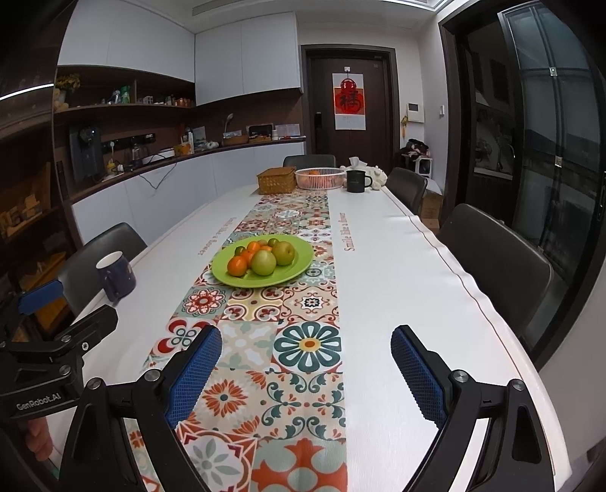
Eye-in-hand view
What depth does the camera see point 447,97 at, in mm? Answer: Around 1321 mm.
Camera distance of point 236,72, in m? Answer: It's about 1.529 m away.
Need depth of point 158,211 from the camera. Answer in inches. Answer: Approximately 49.6 in.
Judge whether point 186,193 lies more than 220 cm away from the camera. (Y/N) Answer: N.
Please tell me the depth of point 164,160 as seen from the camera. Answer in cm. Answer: It's about 128.9 cm away.
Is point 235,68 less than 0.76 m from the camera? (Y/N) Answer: N.
